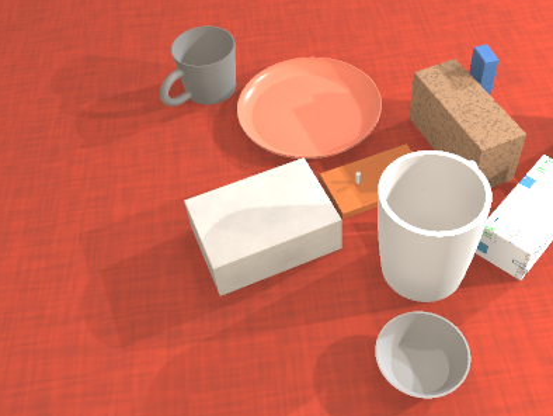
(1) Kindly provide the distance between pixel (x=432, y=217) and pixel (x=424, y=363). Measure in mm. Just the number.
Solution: 143
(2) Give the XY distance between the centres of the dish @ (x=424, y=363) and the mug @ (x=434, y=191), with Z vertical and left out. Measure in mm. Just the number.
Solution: 105
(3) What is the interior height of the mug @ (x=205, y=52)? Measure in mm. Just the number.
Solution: 60
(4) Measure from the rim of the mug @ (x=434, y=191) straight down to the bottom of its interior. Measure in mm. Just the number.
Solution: 108
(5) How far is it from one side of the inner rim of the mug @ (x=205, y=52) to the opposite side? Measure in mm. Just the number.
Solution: 73
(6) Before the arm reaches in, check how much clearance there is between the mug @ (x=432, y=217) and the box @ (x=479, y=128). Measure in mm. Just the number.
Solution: 31
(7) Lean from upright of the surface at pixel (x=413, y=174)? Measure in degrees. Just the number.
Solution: 2
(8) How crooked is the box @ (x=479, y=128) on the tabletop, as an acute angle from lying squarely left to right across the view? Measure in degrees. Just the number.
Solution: 68
